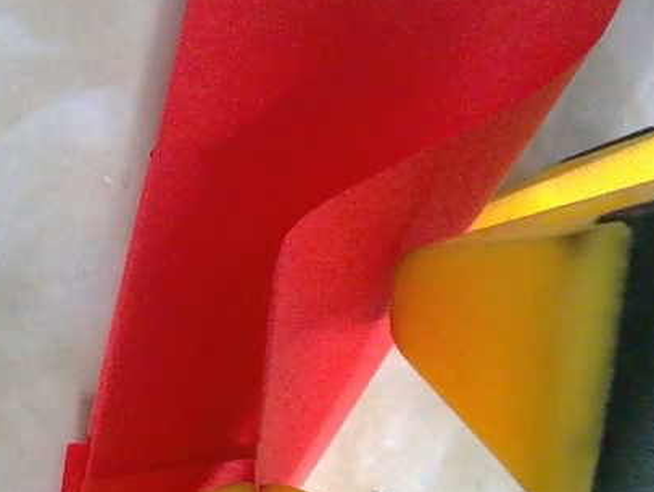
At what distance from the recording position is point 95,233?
0.084 m

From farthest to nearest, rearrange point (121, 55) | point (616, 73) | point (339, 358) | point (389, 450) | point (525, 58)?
point (616, 73), point (525, 58), point (389, 450), point (339, 358), point (121, 55)

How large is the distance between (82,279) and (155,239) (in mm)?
12

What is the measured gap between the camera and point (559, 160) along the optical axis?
179 mm

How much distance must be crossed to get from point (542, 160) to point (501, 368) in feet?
0.344

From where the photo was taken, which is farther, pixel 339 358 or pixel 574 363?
pixel 339 358

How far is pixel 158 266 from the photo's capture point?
3.53 inches

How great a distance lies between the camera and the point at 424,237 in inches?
4.70

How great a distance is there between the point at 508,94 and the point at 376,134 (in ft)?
0.145

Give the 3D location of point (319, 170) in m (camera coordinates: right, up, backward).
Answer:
(-0.001, 0.013, -0.109)

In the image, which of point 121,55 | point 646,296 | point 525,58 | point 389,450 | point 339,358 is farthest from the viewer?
point 525,58

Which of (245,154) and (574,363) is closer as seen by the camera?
(574,363)

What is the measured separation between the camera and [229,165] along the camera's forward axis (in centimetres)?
9.7

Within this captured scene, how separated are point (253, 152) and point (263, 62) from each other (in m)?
0.014

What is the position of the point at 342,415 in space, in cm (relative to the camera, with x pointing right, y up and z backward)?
(0.3, -3.2, -12.0)

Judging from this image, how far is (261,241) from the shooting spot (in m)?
0.102

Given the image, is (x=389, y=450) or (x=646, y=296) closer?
(x=646, y=296)

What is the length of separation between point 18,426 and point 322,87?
2.80 inches

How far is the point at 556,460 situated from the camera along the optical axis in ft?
0.238

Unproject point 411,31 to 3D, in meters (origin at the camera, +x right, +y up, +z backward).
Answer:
(0.016, 0.040, -0.124)

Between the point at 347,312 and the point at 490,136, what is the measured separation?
0.181 feet

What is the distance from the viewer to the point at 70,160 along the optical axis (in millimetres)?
81

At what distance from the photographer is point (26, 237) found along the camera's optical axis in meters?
0.077
